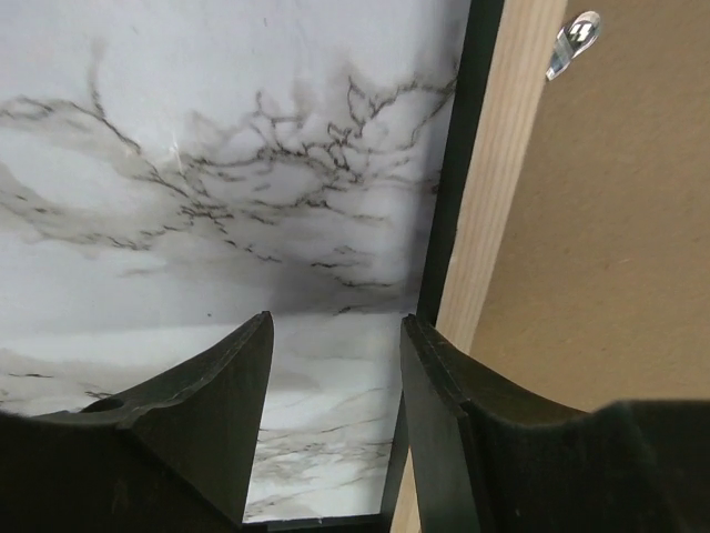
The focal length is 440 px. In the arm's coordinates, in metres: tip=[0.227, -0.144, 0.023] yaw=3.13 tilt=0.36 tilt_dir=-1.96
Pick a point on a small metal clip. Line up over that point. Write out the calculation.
Small metal clip: pixel (578, 36)
Where the gripper would land: (336, 309)
Gap right in the picture ≈ 0.063 m
Gap up in the picture ≈ 0.088 m
Picture right, in the arm's axes = (cos(yaw), sin(yaw)) = (cos(3.13), sin(3.13)) = (-1.000, 0.012)
Picture up, in the arm's axes = (-sin(yaw), cos(yaw)) = (-0.012, -1.000)
Move = gap right × picture right + gap up × picture up = 0.063 × (-1.000, 0.012) + 0.088 × (-0.012, -1.000) = (-0.064, -0.087) m
New position = tip + move = (0.227, -0.144) + (-0.064, -0.087) = (0.163, -0.231) m
Distance to move = √((-0.064)² + (-0.087)²) = 0.108 m
Lined up already (within 0.02 m)? 0.108 ≥ 0.02, so no
